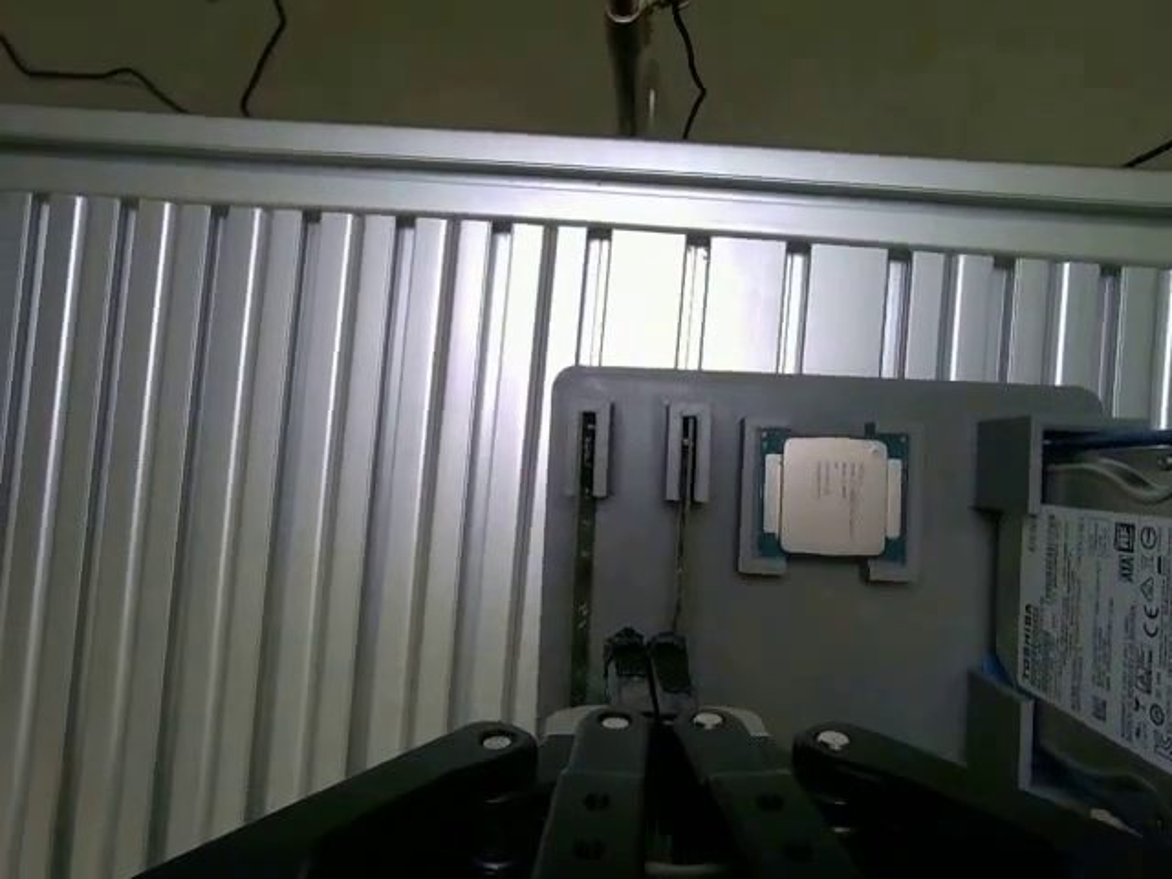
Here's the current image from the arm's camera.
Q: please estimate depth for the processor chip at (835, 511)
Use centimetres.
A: around 25.5 cm
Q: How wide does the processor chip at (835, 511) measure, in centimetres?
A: around 3.7 cm
